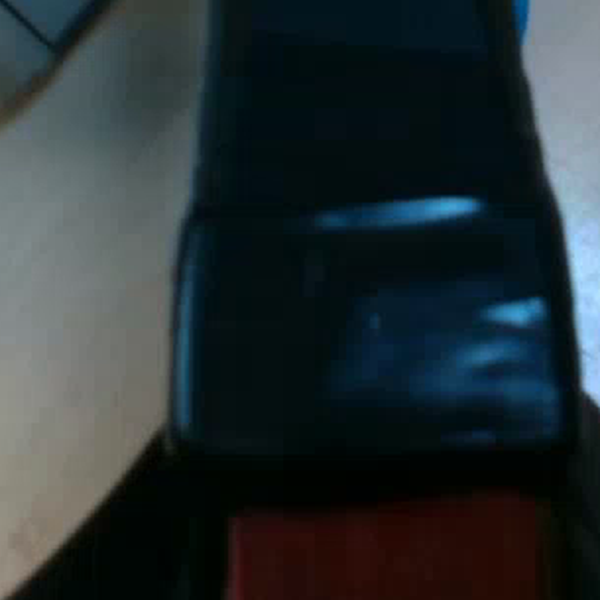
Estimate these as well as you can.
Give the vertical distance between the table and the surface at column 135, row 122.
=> 0.000 m.
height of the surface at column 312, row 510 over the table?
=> 0.165 m.
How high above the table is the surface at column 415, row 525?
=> 0.164 m.
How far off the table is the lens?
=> 0.242 m.
